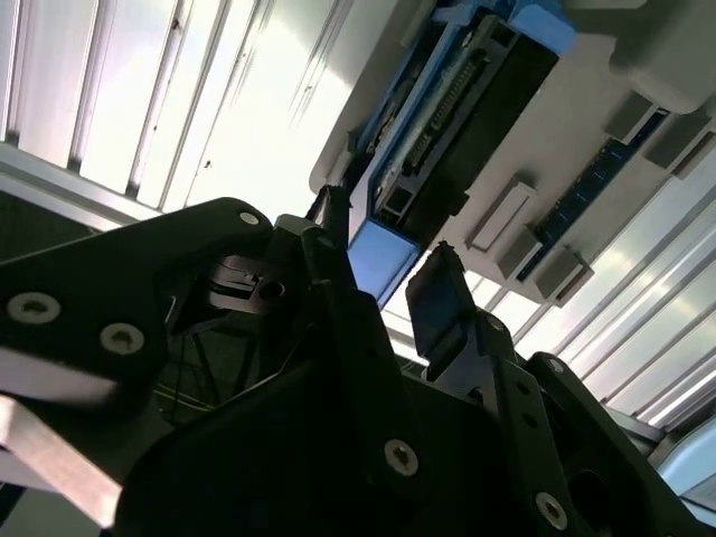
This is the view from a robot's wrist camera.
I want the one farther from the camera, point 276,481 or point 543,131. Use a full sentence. Looking at point 276,481 and point 543,131, the one further back is point 543,131.
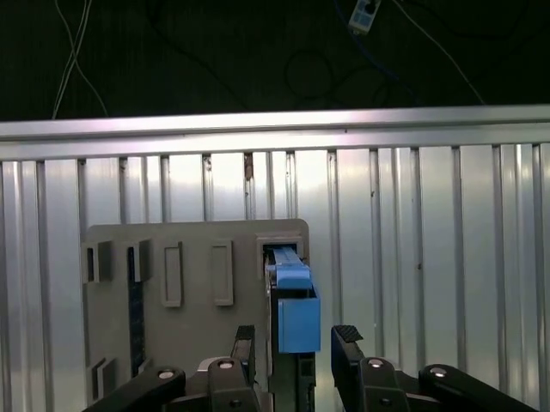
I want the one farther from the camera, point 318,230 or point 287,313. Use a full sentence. Looking at point 318,230 and point 287,313, the one further back is point 318,230.
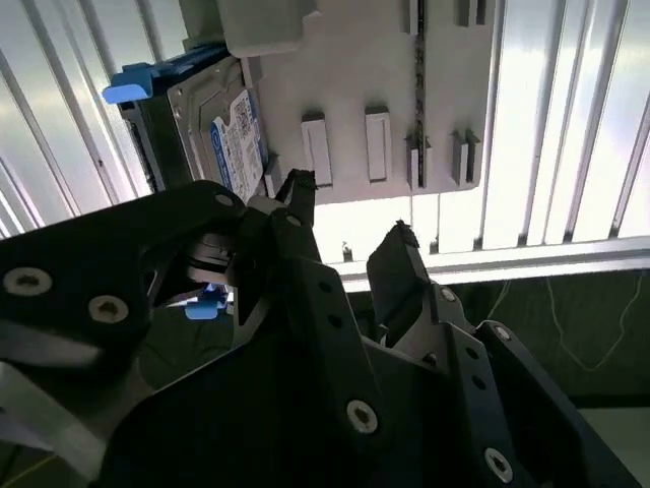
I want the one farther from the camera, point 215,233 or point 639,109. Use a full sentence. Looking at point 215,233 and point 639,109, the one further back is point 639,109.
